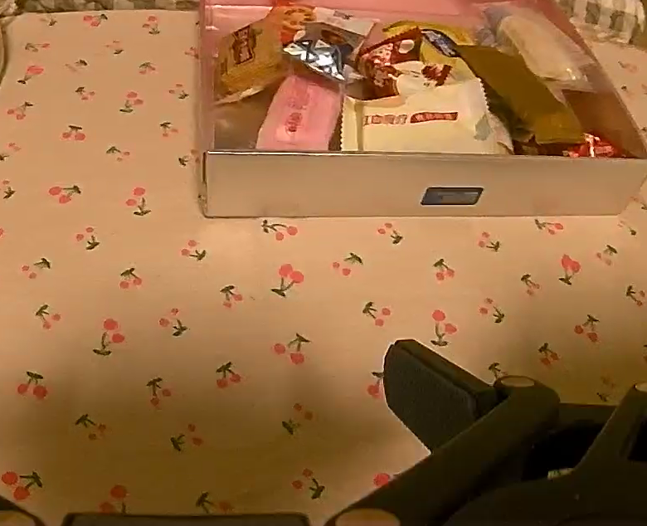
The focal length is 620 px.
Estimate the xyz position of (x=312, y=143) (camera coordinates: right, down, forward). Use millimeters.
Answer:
(-5, -59, 303)

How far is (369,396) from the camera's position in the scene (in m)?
0.261

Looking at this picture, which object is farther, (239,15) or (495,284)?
(239,15)

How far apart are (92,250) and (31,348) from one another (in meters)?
0.059

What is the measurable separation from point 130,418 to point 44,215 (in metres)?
0.122

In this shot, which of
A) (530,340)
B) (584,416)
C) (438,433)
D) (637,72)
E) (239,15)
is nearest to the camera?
(584,416)

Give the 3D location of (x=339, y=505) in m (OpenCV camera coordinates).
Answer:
(0.010, 0.097, 0.234)

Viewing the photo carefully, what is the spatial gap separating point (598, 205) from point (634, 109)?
12.9 centimetres

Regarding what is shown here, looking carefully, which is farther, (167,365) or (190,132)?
(190,132)

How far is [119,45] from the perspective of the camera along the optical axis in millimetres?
374

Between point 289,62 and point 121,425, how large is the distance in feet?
0.665

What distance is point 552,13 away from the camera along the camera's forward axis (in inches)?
15.73

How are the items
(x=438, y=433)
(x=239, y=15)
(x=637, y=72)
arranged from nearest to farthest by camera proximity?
(x=438, y=433) → (x=239, y=15) → (x=637, y=72)

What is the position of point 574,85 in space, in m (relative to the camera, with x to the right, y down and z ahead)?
(0.162, -0.104, 0.353)

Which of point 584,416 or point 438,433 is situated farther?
point 438,433

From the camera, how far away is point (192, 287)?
0.282 metres

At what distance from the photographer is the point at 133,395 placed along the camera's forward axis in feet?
0.815

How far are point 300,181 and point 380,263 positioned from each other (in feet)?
0.183

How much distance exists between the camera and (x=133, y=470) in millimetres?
230

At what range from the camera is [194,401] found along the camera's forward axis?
0.251 m

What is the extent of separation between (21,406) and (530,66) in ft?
1.109

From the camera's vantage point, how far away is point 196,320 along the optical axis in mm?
272

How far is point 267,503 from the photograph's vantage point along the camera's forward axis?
0.231 meters
